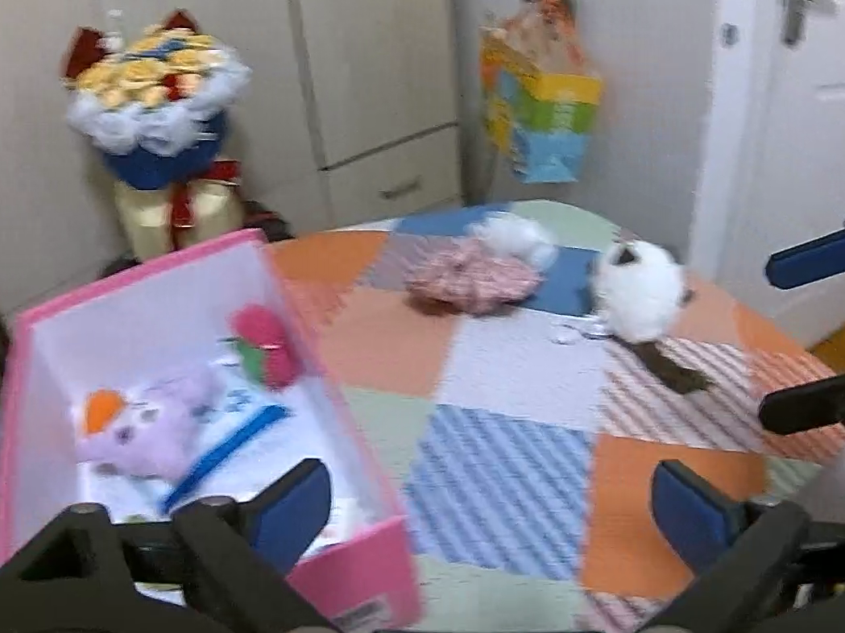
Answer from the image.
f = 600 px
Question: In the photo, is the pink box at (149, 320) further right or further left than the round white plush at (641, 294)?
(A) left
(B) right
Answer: (A) left

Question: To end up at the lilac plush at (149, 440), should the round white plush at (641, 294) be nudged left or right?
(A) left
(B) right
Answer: (A) left

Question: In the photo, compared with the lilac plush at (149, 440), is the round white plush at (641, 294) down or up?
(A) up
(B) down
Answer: (A) up

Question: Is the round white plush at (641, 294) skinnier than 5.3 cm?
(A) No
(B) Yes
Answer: (A) No

